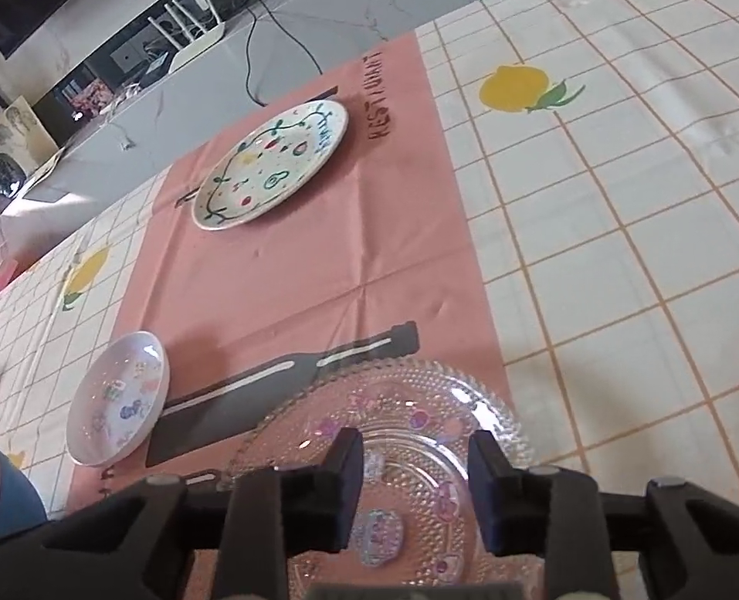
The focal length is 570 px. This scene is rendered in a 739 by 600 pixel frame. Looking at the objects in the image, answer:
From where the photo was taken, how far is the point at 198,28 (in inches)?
61.07

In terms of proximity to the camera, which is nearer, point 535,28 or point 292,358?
point 292,358

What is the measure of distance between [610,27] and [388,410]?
0.312 m

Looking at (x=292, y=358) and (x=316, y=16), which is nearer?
(x=292, y=358)

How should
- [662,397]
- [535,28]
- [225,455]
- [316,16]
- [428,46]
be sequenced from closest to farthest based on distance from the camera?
1. [662,397]
2. [225,455]
3. [535,28]
4. [428,46]
5. [316,16]

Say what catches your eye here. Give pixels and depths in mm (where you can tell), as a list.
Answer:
- small white sticker dish (118, 399): 354 mm
- lemon-print tablecloth (734, 171): 226 mm
- clear glass plate (394, 465)

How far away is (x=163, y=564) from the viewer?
0.069m

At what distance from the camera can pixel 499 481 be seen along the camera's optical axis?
0.094 m

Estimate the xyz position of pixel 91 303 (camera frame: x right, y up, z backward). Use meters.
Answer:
(-0.257, -0.003, -0.491)

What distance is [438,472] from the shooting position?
207mm

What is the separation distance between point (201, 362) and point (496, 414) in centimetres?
19.5

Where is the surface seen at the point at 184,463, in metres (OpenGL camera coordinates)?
(-0.100, -0.087, -0.291)

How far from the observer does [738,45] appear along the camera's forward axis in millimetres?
278

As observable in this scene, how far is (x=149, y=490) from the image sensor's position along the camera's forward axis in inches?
3.36

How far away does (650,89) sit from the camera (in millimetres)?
291

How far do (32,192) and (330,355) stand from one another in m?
1.864

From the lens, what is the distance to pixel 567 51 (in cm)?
36.0

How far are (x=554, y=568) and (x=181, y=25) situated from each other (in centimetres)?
181.5
